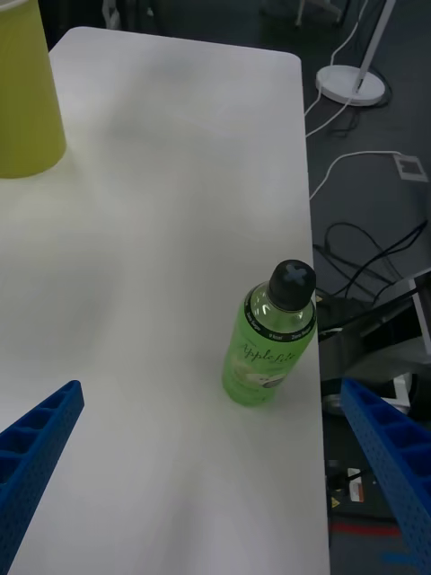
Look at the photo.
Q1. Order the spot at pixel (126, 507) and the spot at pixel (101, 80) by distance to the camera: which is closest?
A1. The spot at pixel (126, 507), by the look of it.

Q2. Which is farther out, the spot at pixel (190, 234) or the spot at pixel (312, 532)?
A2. The spot at pixel (190, 234).

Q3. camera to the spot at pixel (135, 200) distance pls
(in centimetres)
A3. 56.6 centimeters or so.

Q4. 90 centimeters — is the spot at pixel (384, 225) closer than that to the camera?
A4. No.

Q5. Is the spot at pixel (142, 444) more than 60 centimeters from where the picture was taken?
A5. No.

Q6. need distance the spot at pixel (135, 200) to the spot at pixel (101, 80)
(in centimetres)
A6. Straight line: 39.8 centimeters.

